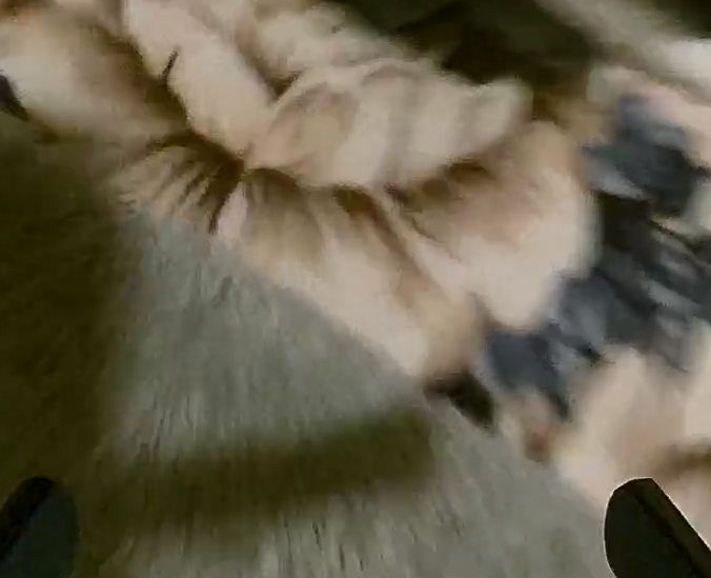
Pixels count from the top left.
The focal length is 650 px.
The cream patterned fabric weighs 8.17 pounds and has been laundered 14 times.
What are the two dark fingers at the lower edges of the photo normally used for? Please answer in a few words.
Grasping and holding objects
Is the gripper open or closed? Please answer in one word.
Open
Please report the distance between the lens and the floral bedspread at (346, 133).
0.166 m
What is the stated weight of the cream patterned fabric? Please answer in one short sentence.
The cream patterned fabric weighs 8.17 pounds.
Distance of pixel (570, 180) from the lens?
0.189 m
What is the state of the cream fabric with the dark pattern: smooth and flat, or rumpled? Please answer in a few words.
Rumpled, with many folds
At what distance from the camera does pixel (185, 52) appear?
0.153 m
